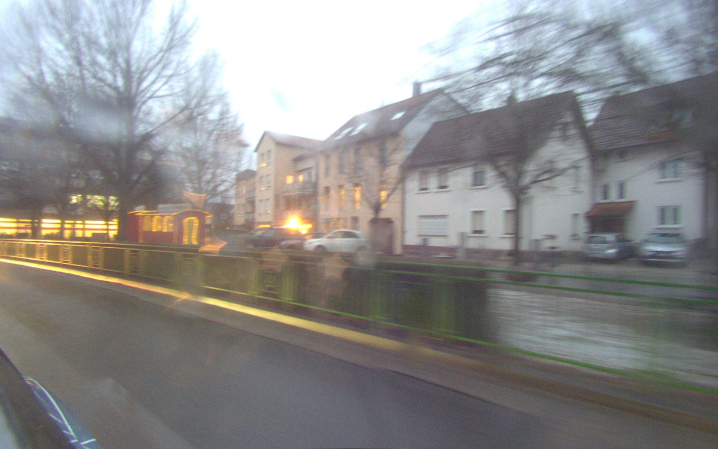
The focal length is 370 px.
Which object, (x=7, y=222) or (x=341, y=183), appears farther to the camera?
(x=7, y=222)

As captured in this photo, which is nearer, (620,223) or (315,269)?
(315,269)

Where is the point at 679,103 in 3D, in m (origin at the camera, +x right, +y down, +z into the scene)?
(4.47, -1.60, 5.12)

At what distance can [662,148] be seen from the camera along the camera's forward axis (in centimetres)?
2226

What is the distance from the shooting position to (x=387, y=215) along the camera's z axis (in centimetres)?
2844

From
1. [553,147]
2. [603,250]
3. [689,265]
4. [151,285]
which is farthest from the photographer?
[553,147]

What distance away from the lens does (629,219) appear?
23505mm

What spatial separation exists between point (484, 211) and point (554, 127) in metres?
17.6

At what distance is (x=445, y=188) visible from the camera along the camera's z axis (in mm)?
24943

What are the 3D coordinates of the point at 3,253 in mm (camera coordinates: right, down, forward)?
(-17890, 1489, 19092)

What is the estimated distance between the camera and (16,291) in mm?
8878

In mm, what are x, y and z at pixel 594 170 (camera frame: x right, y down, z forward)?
(16102, -3406, 24912)

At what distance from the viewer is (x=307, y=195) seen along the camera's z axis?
1576 inches

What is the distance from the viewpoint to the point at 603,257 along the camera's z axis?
1991 cm

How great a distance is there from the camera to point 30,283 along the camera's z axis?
405 inches

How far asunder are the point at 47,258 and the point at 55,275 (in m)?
4.29

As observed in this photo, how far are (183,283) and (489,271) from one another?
291 inches

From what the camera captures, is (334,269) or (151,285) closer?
(334,269)

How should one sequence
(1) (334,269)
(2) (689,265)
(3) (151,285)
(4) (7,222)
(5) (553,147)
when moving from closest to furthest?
(1) (334,269) → (3) (151,285) → (2) (689,265) → (5) (553,147) → (4) (7,222)

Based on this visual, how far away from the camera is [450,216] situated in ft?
81.0

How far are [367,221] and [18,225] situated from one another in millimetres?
39856

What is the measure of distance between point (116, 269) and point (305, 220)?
2885cm

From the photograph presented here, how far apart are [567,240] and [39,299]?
2460 centimetres
